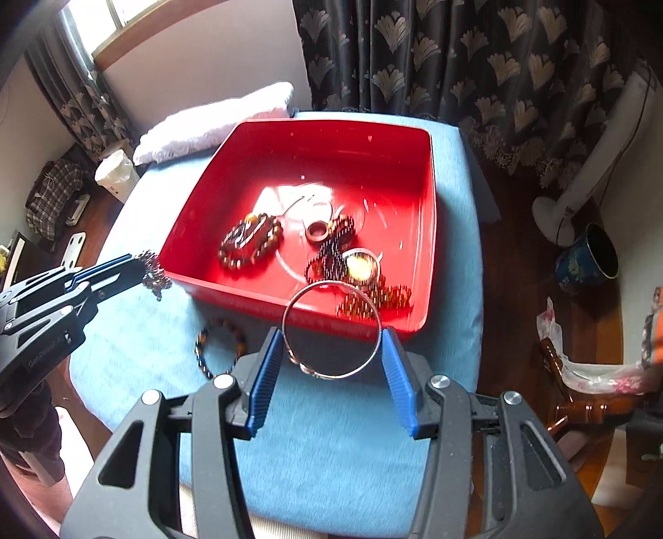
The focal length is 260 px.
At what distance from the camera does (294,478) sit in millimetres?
177

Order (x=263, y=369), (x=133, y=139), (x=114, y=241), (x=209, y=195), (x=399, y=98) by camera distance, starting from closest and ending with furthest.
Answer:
1. (x=263, y=369)
2. (x=209, y=195)
3. (x=114, y=241)
4. (x=399, y=98)
5. (x=133, y=139)

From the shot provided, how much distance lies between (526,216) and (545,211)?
0.388 ft

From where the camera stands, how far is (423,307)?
0.179m

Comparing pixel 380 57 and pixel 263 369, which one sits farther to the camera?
pixel 380 57

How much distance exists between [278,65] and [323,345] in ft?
2.981

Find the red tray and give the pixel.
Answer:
[414,324]

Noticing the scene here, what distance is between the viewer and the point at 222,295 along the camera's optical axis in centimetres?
20.5

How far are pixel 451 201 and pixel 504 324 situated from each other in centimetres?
65.9

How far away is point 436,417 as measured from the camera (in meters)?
0.060

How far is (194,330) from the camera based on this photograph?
0.807ft

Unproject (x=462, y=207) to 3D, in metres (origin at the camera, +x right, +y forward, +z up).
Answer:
(0.158, 0.274, 0.078)

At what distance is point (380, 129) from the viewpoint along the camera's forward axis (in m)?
0.261

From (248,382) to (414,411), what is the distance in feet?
0.178

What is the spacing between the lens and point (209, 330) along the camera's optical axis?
0.245 metres

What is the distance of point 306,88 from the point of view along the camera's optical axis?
29.06 inches

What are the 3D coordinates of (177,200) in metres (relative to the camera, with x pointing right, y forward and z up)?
(-0.239, 0.330, 0.112)

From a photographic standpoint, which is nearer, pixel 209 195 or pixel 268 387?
pixel 268 387
